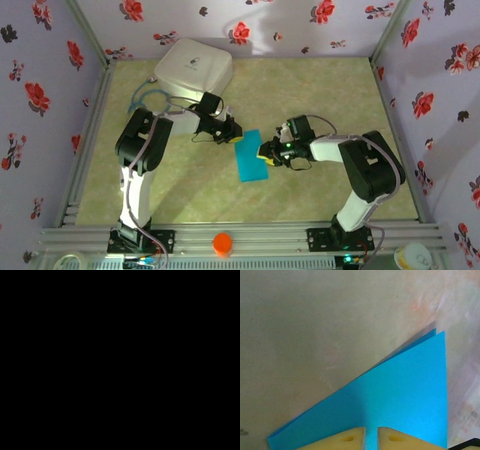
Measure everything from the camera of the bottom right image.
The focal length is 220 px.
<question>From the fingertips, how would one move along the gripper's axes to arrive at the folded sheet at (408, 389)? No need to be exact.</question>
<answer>Move 2 centimetres right, 0 centimetres up and 2 centimetres forward.</answer>
